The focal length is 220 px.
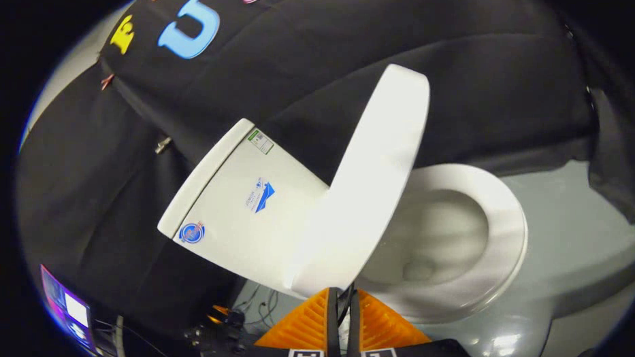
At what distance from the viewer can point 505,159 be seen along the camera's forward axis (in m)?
0.550

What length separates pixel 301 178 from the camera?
564 millimetres

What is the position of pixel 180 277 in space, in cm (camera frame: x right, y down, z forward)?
(-79.4, 59.4, 96.3)

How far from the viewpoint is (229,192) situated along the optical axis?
1.433 feet

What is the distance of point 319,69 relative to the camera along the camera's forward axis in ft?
1.976

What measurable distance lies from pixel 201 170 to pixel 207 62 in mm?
625

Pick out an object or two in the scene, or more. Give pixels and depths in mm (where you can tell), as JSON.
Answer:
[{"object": "tank", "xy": [241, 206], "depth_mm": 449}, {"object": "seat", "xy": [500, 234]}]

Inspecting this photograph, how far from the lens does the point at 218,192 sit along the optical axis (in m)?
0.421

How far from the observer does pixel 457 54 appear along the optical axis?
0.398 meters

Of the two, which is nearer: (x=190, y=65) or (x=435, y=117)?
(x=435, y=117)

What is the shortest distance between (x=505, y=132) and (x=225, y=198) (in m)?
0.790

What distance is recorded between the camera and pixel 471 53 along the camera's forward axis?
0.374 m

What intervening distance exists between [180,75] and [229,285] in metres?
1.365

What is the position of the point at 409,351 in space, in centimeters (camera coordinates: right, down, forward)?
(3.3, 7.4, 5.3)

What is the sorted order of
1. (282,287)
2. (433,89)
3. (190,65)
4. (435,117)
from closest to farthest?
(282,287)
(433,89)
(435,117)
(190,65)

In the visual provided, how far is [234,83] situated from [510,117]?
0.944 meters

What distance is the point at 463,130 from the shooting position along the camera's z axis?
1.870 ft
